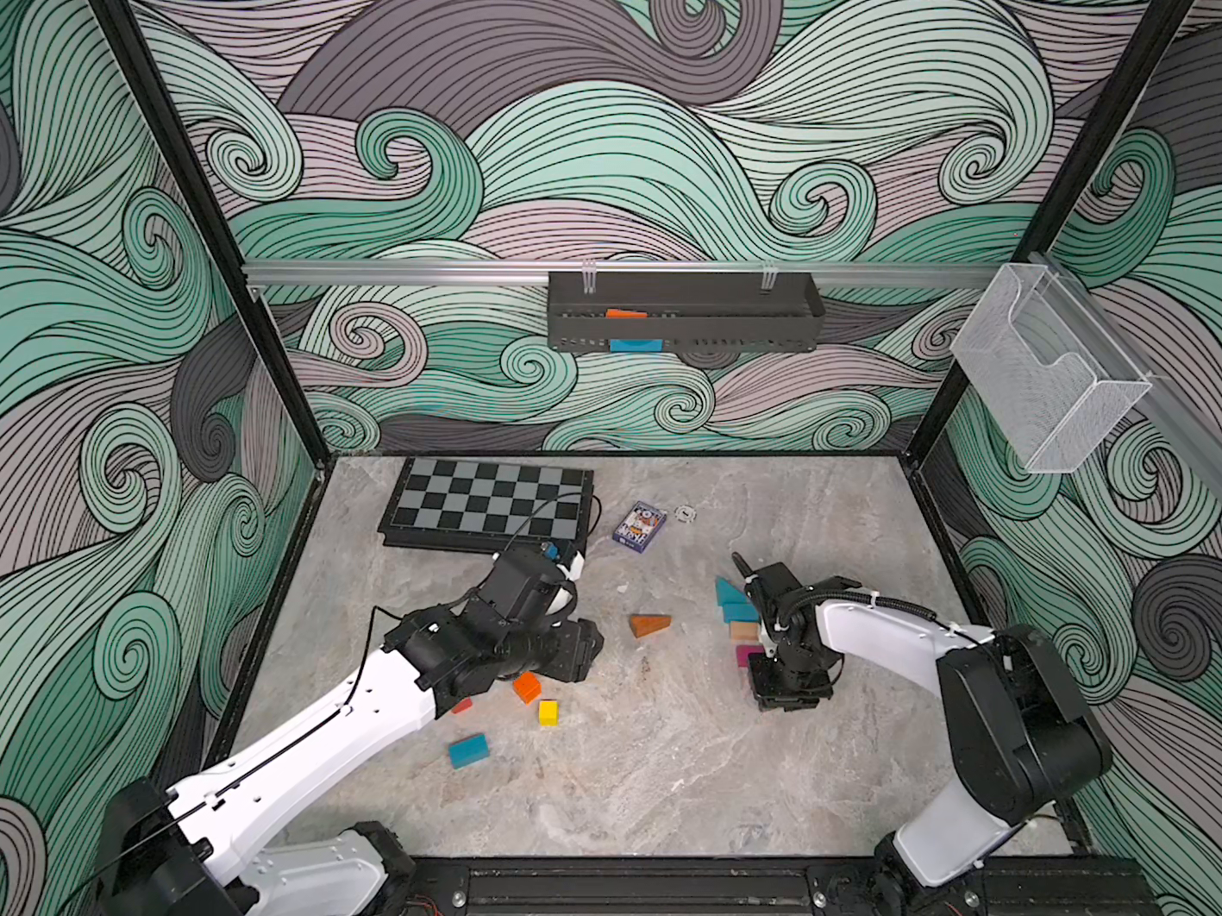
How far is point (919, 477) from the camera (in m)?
1.27
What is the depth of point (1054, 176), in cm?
87.4
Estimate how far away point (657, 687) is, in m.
0.93
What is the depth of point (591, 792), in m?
0.83
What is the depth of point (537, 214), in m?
0.92
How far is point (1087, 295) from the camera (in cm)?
84.9
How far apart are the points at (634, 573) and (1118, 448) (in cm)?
68.5
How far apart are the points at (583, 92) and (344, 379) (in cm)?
64.9
